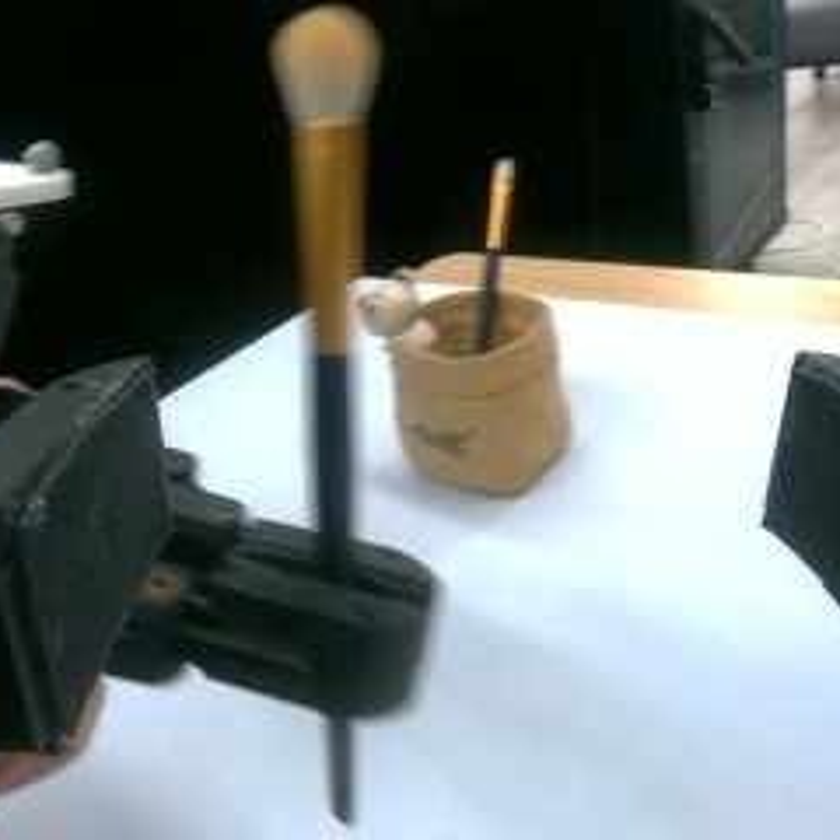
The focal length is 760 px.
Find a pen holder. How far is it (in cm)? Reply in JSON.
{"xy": [481, 404], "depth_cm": 33.1}
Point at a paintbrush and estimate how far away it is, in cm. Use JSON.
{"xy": [502, 187], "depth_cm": 36.5}
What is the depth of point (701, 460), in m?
0.346
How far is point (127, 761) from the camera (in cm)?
28.2
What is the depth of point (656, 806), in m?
0.221
